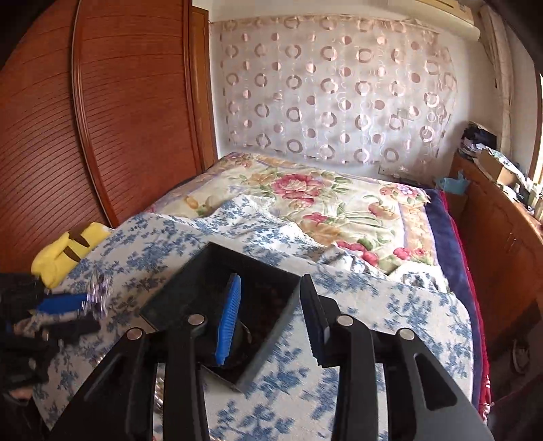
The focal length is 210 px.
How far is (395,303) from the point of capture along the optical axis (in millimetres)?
231

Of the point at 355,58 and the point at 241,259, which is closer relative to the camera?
the point at 241,259

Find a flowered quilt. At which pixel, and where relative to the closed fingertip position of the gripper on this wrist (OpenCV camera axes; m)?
(322, 200), offset (0.255, -0.177, 0.865)

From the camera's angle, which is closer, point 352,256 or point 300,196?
point 352,256

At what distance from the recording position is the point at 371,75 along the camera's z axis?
1261 millimetres

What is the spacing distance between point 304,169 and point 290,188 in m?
0.253

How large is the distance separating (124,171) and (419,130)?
215.9cm

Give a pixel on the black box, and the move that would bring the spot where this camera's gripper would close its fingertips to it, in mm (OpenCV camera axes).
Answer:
[190,288], offset (-94, 33, 94)

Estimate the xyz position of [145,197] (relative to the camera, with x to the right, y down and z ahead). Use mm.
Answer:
(-656, -165, 946)

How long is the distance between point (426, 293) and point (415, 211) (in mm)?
875

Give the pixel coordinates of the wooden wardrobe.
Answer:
(119, 118)

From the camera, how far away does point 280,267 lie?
0.295 meters

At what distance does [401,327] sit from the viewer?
20.7 cm

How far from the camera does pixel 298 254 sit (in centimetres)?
68.0

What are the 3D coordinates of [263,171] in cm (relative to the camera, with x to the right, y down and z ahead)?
(-4.2, -35.0, 124.7)

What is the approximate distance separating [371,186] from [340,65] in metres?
1.183

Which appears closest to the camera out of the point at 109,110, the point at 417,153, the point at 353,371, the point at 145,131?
the point at 353,371

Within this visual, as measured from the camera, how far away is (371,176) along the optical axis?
5.984 feet

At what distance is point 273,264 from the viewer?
30.0 cm

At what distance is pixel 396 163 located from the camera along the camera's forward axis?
5.295 feet
